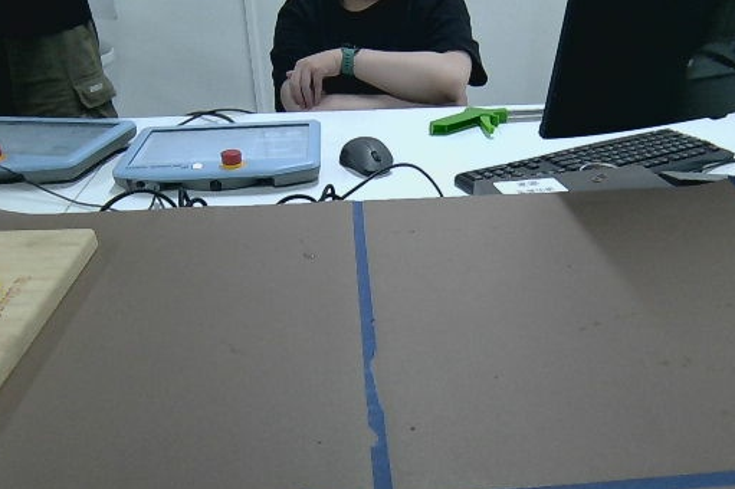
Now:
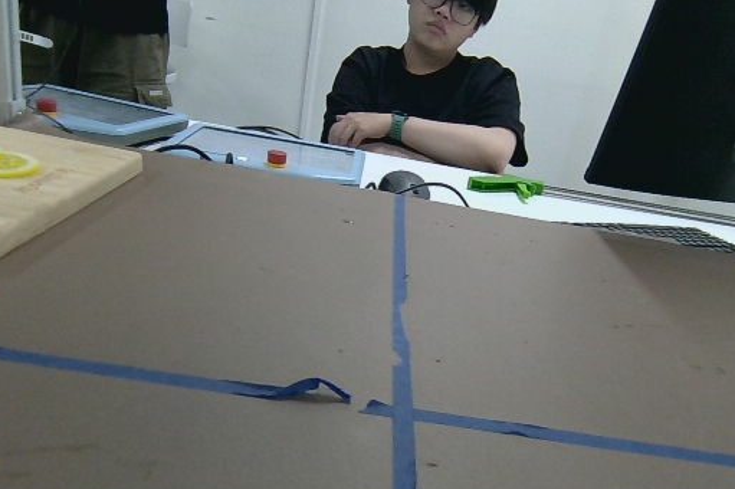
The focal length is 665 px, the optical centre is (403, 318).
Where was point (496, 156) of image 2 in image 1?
[453, 84]
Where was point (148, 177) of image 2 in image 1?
[107, 250]
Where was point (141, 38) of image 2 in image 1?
[66, 34]
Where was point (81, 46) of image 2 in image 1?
[8, 59]
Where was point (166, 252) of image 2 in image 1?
[137, 355]
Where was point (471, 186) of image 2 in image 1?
[433, 132]
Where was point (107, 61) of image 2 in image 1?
[38, 67]
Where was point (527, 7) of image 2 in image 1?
out of view
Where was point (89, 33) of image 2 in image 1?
[14, 42]
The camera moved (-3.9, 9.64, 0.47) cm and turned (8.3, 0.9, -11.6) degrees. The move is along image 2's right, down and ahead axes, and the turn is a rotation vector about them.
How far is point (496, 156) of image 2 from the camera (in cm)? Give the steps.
Same point in image 1: (453, 84)
Lens distortion: small
Without the rotation = (453, 84) rotated by (-8.3, -0.9, 11.6) degrees = (476, 200)
Parallax in y = 200 − 156 = 44 px
Pixels from centre = 200 − 318 = -118 px
Depth = (focal length × move down − pixels from centre × move ahead) / parallax = (665 × 9.64 − (-118) × 0.47) / 44 = (6410.6 − (-55.46)) / 44 = 6466.06 / 44 = 147.0 cm
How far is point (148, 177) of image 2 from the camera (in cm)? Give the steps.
Same point in image 1: (107, 250)
Lens distortion: small
Without the rotation = (107, 250) rotated by (-8.3, -0.9, 11.6) degrees = (108, 287)
Parallax in y = 287 − 177 = 110 px
Pixels from centre = 287 − 318 = -31 px
Depth = (focal length × move down − pixels from centre × move ahead) / parallax = (665 × 9.64 − (-31) × 0.47) / 110 = (6410.6 − (-14.57)) / 110 = 6425.17 / 110 = 58.4 cm
